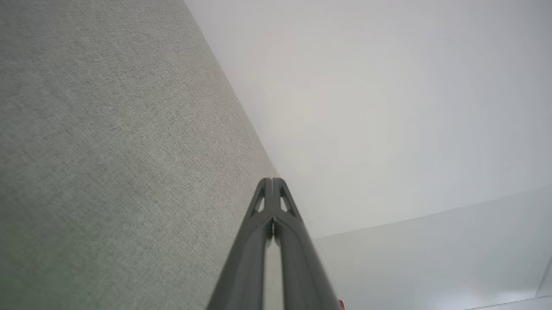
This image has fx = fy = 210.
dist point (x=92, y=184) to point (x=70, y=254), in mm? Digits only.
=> 43
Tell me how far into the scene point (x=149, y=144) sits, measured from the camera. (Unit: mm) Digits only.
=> 188
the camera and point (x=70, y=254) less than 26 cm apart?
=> Yes.
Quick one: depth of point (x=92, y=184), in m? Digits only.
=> 0.139
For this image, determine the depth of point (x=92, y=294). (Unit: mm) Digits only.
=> 122
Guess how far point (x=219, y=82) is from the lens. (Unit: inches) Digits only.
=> 14.1
